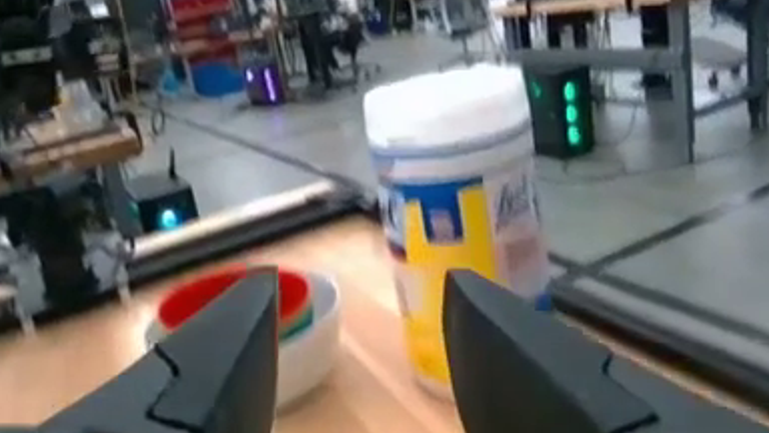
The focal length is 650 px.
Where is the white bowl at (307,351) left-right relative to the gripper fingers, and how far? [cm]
left by 1.1

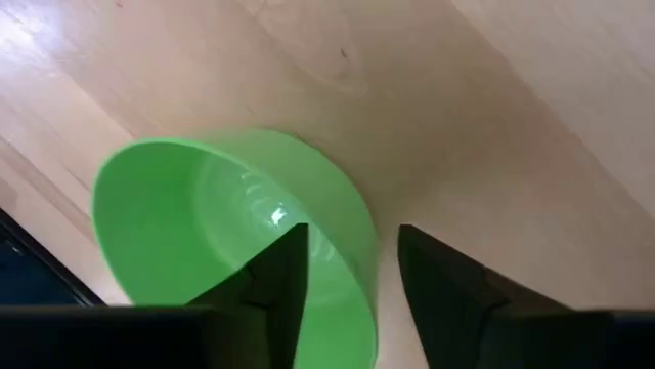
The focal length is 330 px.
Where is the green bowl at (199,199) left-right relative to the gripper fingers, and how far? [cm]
left by 7.0

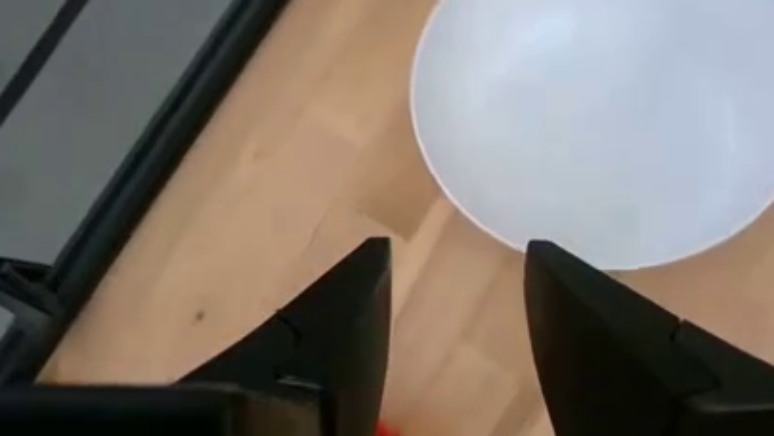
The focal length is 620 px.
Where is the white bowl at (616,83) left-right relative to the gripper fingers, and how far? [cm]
right by 9.1

